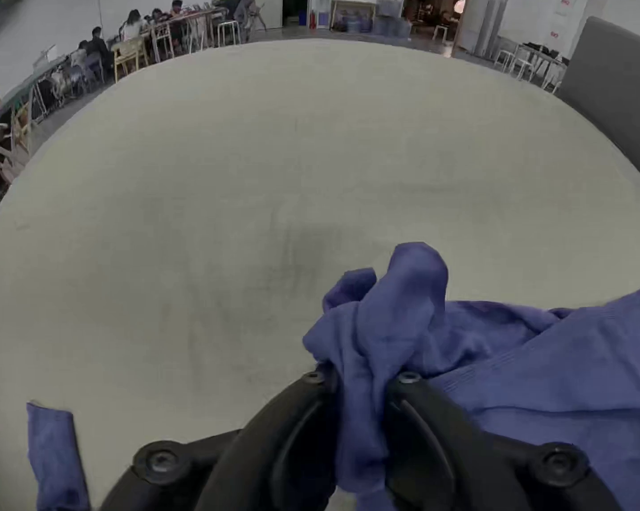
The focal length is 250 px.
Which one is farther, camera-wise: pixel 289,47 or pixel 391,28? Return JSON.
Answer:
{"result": "pixel 391,28"}
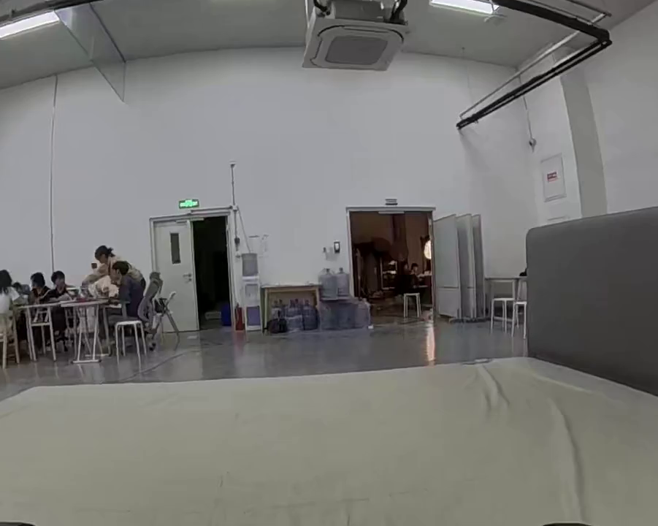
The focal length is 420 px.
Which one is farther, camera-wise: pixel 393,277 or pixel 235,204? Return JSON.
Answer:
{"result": "pixel 393,277"}
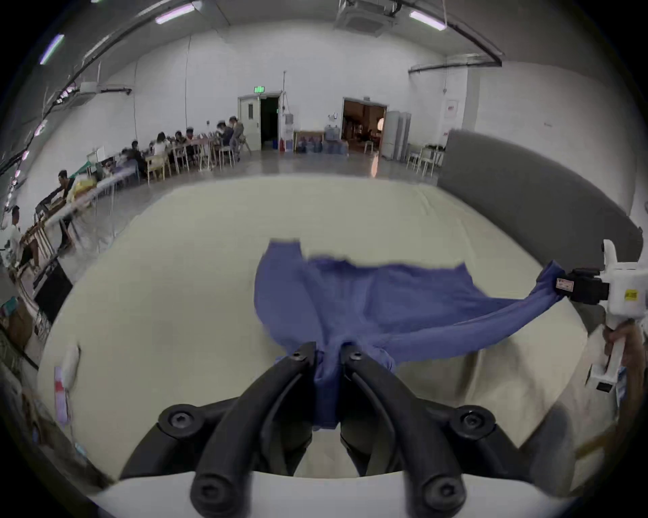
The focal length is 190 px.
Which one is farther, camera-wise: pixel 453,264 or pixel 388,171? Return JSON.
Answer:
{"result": "pixel 388,171"}
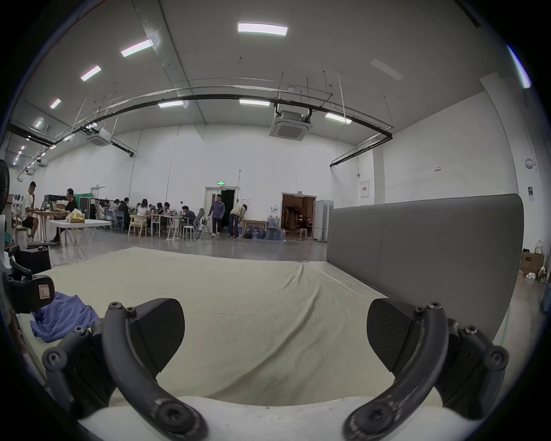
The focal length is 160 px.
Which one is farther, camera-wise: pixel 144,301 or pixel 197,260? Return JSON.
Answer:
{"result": "pixel 197,260"}
